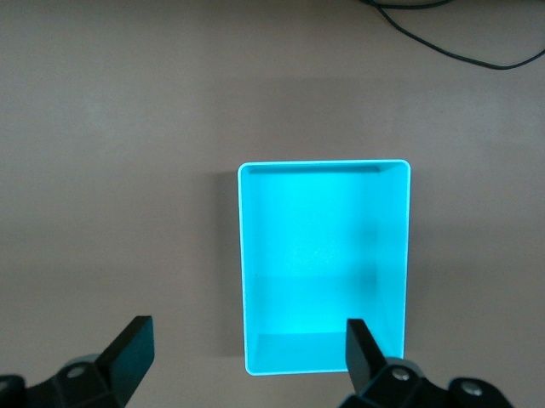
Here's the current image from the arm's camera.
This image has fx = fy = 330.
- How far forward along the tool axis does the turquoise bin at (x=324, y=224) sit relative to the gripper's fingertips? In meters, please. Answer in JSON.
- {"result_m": 0.394}
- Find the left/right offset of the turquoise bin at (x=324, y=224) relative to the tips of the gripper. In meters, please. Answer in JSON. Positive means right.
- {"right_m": 0.099}
